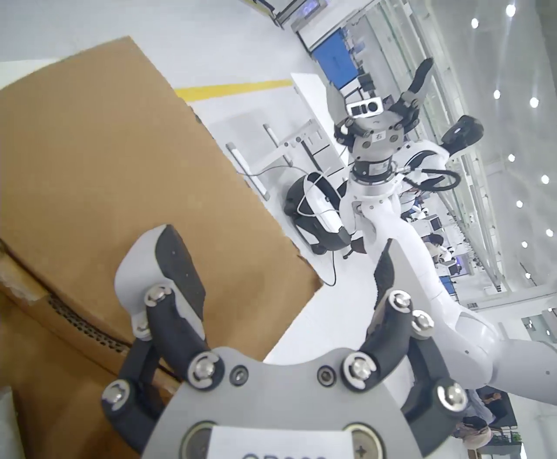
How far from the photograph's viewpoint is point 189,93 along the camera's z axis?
1385mm

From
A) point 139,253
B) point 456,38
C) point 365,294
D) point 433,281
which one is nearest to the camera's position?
point 139,253

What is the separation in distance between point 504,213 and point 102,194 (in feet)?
23.317

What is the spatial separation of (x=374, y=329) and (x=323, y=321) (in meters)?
1.753

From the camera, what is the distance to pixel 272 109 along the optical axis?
2353mm

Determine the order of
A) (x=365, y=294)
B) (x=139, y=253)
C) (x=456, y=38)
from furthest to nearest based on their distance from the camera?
(x=456, y=38) > (x=365, y=294) > (x=139, y=253)

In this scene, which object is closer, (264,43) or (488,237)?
(264,43)

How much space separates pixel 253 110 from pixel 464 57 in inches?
223.23

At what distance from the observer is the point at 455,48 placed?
4237 mm

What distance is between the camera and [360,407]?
0.170 feet

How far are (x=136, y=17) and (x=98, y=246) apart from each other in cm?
196.0

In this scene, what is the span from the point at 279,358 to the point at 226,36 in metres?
2.970

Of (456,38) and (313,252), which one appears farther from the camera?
(456,38)

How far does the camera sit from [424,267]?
0.343 m

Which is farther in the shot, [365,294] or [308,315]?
[365,294]

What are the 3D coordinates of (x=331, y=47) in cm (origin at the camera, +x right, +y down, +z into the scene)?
(114.0, -433.7, 471.3)

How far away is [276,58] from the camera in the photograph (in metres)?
3.051

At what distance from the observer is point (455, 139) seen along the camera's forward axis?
4.294ft

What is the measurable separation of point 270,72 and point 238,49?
595 millimetres

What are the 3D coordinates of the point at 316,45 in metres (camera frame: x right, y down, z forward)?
(0.774, -4.352, 4.691)

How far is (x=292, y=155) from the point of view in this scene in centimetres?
234.3

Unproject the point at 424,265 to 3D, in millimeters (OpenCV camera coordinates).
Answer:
(238, 60, 344)

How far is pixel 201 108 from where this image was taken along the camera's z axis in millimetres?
1438
